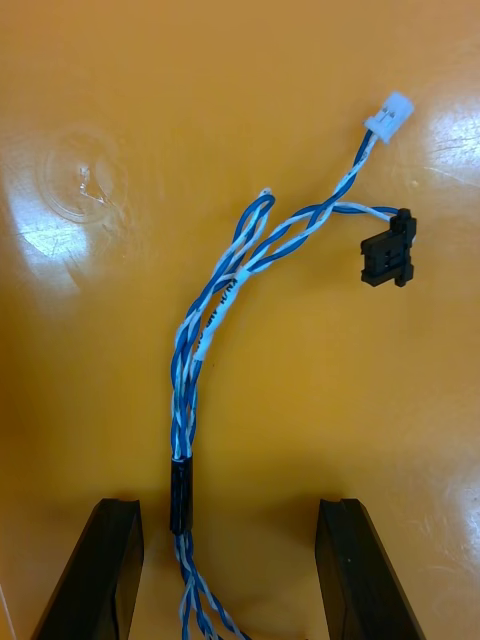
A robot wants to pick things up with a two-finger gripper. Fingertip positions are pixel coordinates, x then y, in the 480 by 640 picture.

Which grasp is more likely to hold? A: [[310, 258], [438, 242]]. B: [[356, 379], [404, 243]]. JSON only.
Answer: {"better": "A", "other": "finger_hits_object"}

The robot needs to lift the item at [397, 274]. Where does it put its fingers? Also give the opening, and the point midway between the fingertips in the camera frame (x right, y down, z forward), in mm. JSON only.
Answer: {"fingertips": [[293, 242], [452, 246]], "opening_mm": 34, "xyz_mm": [30, -16, 84]}

